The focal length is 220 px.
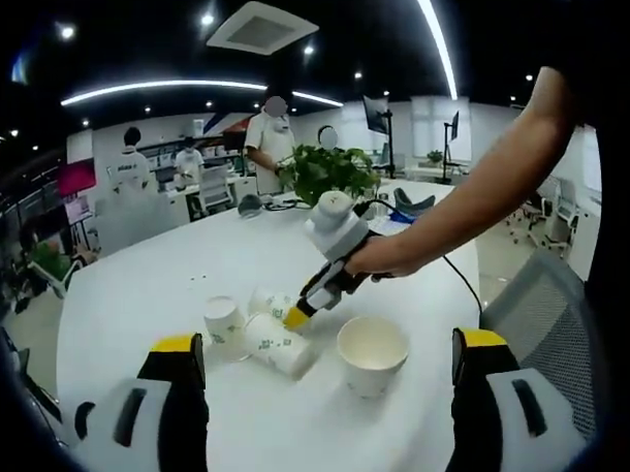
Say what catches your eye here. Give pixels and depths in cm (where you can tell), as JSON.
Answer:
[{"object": "round white table", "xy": [146, 284], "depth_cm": 47.6}, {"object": "mesh chair", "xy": [538, 294]}, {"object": "potted plant", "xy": [326, 170], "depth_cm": 77.3}, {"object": "cup", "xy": [278, 344], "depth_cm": 24.8}]

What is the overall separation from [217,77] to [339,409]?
4639mm

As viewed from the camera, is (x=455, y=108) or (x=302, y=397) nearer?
(x=302, y=397)

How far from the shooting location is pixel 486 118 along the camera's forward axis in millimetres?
3483

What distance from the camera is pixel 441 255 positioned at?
233 millimetres

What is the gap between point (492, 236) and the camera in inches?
92.85

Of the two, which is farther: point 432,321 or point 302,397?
point 432,321

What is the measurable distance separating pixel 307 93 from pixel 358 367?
19.293ft

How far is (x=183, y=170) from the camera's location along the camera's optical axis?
10.829ft

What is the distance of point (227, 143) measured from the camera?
3.628 m

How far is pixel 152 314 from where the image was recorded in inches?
14.26

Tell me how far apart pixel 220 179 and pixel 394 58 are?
12.426 feet

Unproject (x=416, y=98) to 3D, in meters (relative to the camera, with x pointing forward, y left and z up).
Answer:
(4.468, -2.639, 3.629)

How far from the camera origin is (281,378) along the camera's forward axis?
9.92 inches

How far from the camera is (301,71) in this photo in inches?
141.75

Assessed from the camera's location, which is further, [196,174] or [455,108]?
[455,108]

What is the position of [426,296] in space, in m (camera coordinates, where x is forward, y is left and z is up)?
(0.384, -0.220, -0.123)

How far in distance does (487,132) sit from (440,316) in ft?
18.861
